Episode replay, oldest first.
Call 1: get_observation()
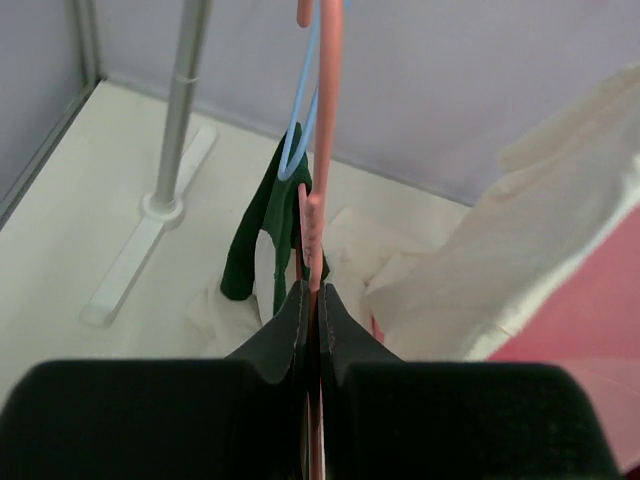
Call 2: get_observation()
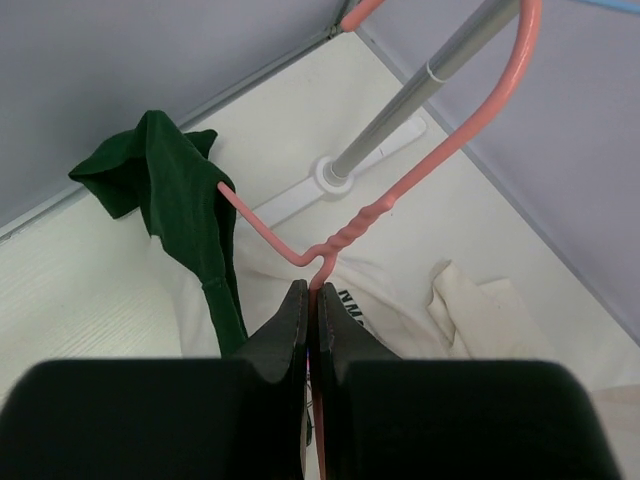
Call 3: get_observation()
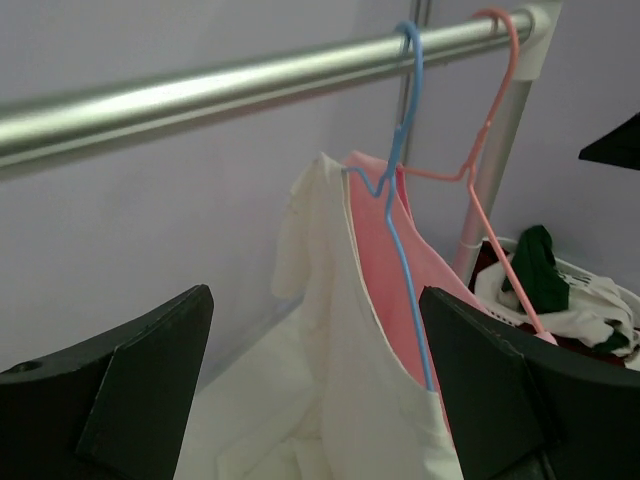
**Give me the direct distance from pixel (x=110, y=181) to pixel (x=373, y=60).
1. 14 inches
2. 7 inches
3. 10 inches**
1

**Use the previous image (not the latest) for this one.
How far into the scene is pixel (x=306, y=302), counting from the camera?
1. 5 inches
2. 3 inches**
1

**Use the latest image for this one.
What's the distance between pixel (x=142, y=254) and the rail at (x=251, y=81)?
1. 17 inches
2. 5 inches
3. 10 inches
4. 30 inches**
1

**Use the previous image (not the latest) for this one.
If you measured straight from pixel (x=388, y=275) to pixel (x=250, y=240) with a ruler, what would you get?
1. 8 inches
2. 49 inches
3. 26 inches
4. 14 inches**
1

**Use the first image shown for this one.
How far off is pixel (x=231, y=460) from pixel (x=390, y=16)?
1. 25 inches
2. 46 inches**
1

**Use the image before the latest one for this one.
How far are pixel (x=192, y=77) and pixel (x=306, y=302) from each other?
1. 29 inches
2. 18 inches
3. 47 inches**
2

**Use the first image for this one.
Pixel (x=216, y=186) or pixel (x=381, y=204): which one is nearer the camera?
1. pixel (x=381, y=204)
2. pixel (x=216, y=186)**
2

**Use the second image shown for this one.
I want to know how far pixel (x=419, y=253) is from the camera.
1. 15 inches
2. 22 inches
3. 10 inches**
2

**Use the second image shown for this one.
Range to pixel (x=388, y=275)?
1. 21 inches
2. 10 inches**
1

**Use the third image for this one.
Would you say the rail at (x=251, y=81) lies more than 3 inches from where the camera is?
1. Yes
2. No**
1

